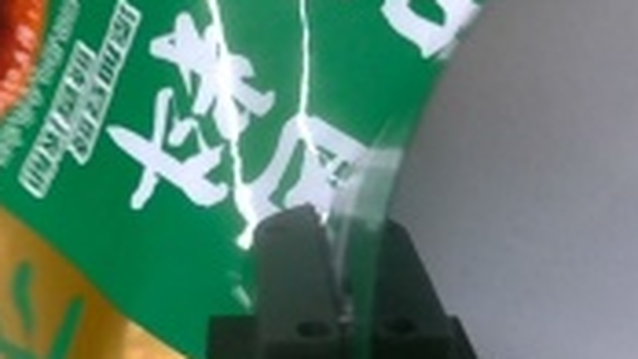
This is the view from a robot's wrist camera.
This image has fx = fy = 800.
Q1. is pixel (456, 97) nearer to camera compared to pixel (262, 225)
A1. No.

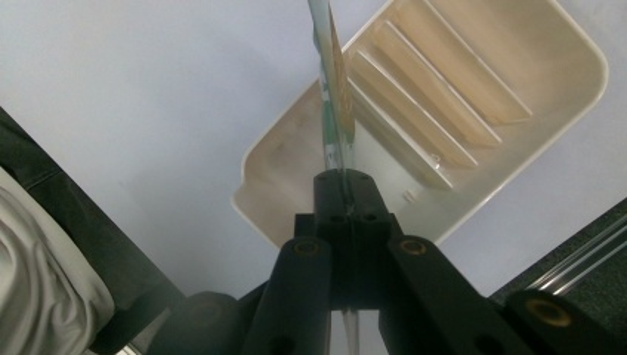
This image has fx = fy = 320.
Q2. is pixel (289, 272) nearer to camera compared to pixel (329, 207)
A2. Yes.

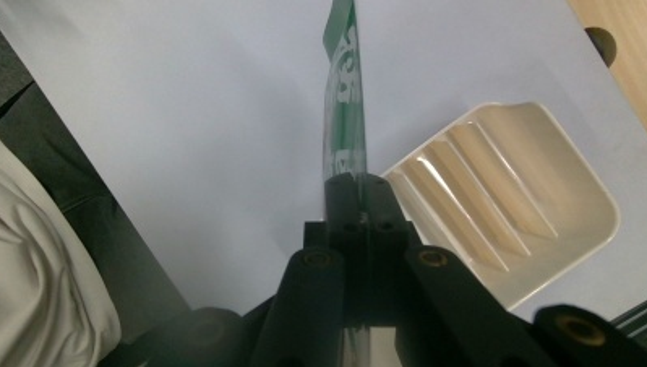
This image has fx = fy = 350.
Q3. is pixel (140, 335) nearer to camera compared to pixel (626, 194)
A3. No.

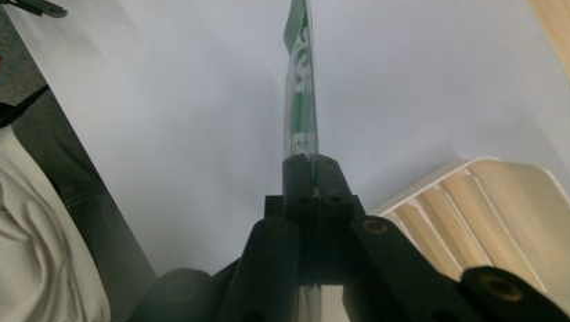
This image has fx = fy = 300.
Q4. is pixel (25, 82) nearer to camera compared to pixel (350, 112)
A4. No.

